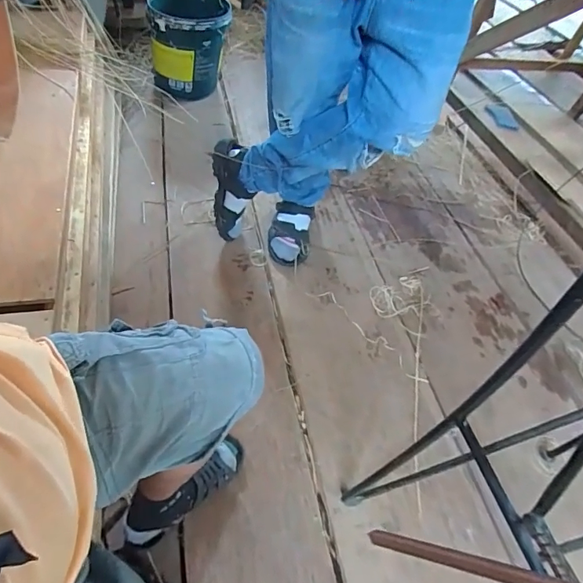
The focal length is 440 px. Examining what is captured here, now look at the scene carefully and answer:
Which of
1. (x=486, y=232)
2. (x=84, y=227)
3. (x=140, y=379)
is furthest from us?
(x=486, y=232)

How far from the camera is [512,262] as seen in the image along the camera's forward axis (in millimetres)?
1391

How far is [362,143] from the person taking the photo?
2.942ft

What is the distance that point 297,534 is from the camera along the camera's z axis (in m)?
0.881

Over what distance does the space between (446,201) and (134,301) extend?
1073 millimetres

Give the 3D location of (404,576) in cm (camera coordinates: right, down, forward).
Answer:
(18.1, 47.8, 88.7)

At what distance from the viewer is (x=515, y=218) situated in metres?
1.496

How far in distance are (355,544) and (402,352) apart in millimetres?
419

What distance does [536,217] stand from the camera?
1.443 m

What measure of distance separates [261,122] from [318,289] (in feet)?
2.876

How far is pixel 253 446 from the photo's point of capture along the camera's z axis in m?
0.936

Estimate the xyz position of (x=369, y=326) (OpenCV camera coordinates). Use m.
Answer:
(0.184, 0.077, 1.167)

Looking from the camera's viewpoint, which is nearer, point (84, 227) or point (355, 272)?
point (84, 227)

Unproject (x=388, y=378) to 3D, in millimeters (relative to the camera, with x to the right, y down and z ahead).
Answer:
(207, 186, 1090)

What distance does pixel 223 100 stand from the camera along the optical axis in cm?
166.2

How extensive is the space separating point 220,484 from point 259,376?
0.382m

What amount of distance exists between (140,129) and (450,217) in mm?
1107

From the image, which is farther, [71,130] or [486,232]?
[486,232]

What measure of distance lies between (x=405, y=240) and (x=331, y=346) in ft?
1.501

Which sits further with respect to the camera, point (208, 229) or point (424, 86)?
point (208, 229)

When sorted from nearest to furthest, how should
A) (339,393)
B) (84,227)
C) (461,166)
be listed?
(84,227), (339,393), (461,166)

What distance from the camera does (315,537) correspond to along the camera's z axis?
88.8cm

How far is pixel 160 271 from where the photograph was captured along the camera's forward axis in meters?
1.140
